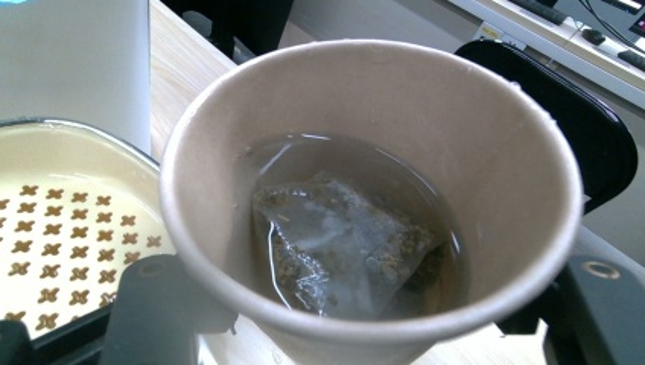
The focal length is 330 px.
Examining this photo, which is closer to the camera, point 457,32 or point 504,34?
point 504,34

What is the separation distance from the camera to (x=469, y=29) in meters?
1.207

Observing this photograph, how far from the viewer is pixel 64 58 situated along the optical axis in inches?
6.90

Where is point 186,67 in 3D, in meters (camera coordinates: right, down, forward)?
(-0.191, -0.162, 0.465)

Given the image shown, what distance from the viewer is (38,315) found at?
13.2cm

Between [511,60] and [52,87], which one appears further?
[511,60]

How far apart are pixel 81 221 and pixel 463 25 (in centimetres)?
137.3

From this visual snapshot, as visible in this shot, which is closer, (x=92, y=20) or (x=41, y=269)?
(x=41, y=269)

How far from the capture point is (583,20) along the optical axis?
109.0 cm

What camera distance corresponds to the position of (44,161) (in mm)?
170

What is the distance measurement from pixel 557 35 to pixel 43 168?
125.0 centimetres

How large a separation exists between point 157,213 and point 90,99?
0.089 meters

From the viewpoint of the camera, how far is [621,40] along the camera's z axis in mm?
1063

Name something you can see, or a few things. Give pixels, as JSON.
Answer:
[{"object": "soaked tea bag", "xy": [343, 244]}, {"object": "paper cup", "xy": [373, 198]}]

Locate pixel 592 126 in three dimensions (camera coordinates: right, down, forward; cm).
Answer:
(50.8, -10.4, 61.6)

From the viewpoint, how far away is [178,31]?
0.527 m

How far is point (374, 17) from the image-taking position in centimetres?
143.0

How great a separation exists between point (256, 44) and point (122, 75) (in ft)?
4.456
